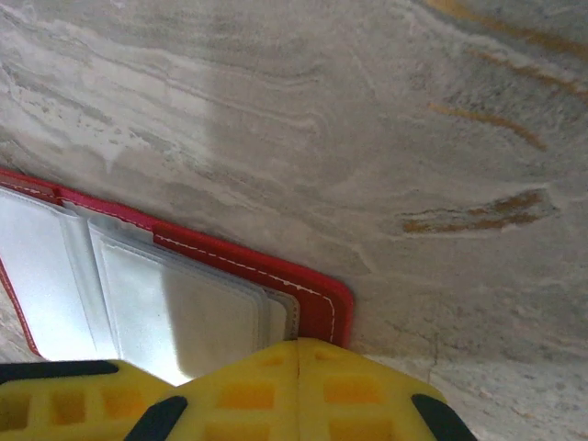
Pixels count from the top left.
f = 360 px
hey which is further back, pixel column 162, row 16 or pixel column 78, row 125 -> Pixel column 78, row 125 is further away.
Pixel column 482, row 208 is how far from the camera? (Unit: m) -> Close to 0.061 meters.
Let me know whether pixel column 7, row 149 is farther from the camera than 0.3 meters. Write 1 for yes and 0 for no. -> 0
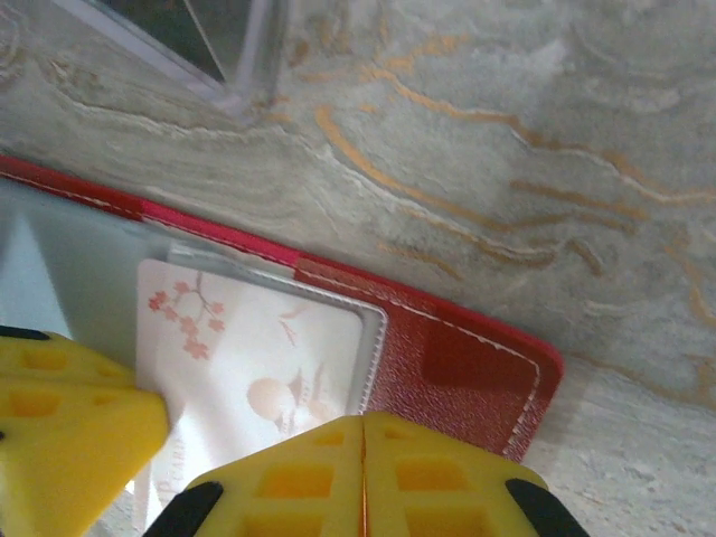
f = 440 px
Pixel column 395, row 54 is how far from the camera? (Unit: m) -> Close to 0.077 meters.
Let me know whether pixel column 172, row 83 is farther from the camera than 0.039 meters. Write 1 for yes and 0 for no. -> 1
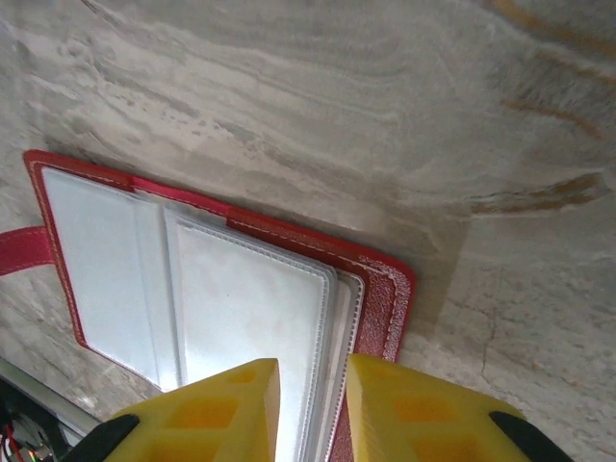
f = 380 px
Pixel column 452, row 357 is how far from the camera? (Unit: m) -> Close to 0.100 meters.
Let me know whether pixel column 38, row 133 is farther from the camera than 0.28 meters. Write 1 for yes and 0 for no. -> 0
